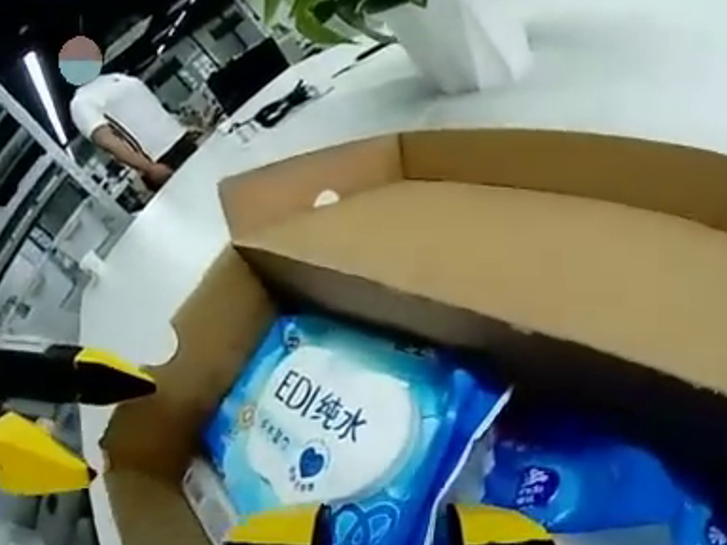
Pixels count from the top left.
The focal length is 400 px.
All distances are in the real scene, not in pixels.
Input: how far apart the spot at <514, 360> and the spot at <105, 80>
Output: 1858 millimetres
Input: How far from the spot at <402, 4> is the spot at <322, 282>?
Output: 313 millimetres
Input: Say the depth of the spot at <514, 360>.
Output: 111 millimetres
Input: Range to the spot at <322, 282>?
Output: 174 millimetres
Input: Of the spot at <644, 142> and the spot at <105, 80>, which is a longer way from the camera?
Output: the spot at <105, 80>
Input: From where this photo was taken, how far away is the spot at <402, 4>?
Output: 326 millimetres
